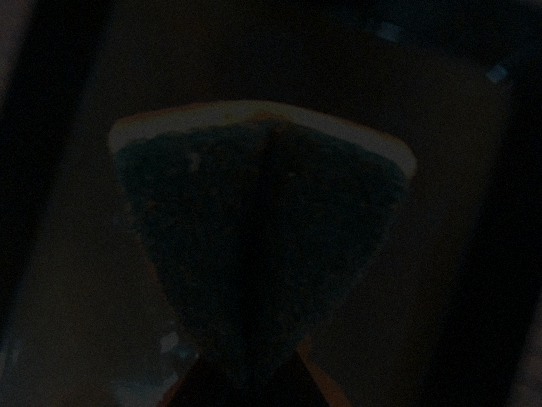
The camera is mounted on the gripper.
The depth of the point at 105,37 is 16 centimeters.
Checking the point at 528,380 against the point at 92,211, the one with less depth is the point at 92,211.
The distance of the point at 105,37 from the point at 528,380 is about 24 centimeters.
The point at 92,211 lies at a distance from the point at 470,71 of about 17 centimeters.
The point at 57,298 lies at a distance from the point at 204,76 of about 11 centimeters.
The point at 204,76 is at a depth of 17 centimeters.
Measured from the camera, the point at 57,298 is 16 centimeters away.
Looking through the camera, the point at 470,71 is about 18 centimeters away.
